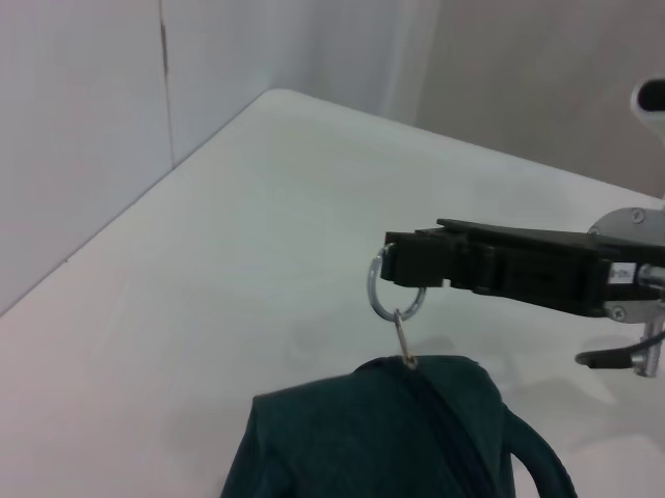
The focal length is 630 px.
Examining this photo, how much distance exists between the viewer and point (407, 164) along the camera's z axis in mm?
706

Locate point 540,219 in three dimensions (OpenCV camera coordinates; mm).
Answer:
(221, -34, 655)

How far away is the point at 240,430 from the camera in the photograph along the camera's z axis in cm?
43.8

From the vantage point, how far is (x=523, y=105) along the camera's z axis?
1.197 meters

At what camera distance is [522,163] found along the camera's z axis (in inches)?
28.74

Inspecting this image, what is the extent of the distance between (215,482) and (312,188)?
33.1 centimetres

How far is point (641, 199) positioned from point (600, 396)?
0.979 ft

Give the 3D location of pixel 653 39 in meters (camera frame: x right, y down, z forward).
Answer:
(0.539, -0.351, 1.053)

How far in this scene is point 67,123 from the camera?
1.539ft

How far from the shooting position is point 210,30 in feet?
1.974

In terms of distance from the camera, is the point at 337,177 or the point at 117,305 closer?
the point at 117,305

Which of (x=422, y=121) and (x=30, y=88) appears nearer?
(x=30, y=88)

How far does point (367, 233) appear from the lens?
0.609 meters

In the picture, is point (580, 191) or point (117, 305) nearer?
point (117, 305)

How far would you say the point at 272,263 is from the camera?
56.4 cm

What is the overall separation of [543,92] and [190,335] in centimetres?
91.5

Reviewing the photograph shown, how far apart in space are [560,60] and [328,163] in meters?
0.648

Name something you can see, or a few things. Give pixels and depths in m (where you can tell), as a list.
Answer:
- bag [384, 437]
- pale wall [84, 125]: 0.489 m
- ring-pull [374, 289]
